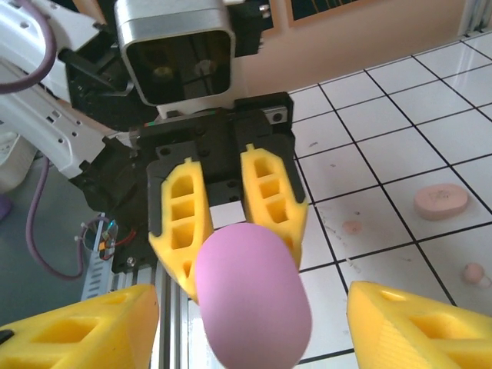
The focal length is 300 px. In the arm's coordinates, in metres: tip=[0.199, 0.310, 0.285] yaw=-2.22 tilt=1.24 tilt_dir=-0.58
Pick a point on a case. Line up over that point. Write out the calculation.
Case: at (251, 296)
Where the gripper would land: (262, 319)
Gap right in the picture ≈ -0.002 m
Gap up in the picture ≈ 0.008 m
Picture right, in the arm's axes = (cos(yaw), sin(yaw)) = (cos(-2.22), sin(-2.22)) = (-0.605, -0.797)
Picture up, in the arm's axes = (-sin(yaw), cos(yaw)) = (0.797, -0.605)
Move = gap right × picture right + gap up × picture up = -0.002 × (-0.605, -0.797) + 0.008 × (0.797, -0.605) = (0.008, -0.003) m
New position = tip + move = (0.199, 0.310) + (0.008, -0.003) = (0.207, 0.307) m
Length of the move = √(0.008² + (-0.003)²) = 0.009 m
Lined up before moving (within 0.02 m)? 0.009 < 0.02, so yes
